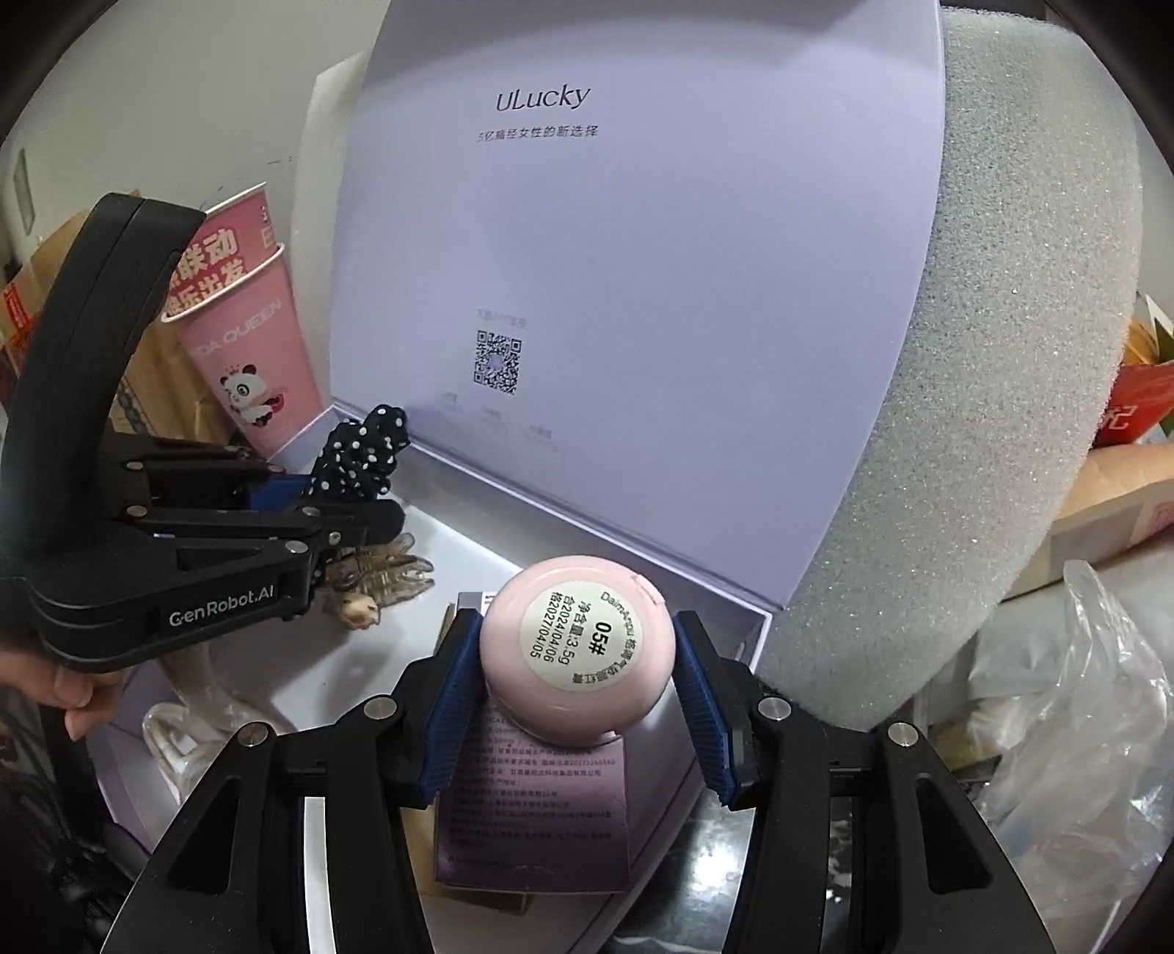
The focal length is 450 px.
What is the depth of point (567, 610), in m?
0.109
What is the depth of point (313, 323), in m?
0.211
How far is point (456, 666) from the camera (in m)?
0.090
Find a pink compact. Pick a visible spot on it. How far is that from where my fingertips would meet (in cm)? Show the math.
Where the fingertips would meet: at (582, 625), depth ≈ 12.9 cm
Pink compact: at (577, 637), depth ≈ 10.5 cm
Ahead = object depth − fingertip depth = 10.5 − 12.9 = -2.4 cm
Right of the fingertips ≈ -0.2 cm
Down from the fingertips ≈ -0.4 cm
Total distance = √(ahead² + right² + down²) = √((-2.4)² + (-0.2)² + (-0.4)²) = 2.4 cm
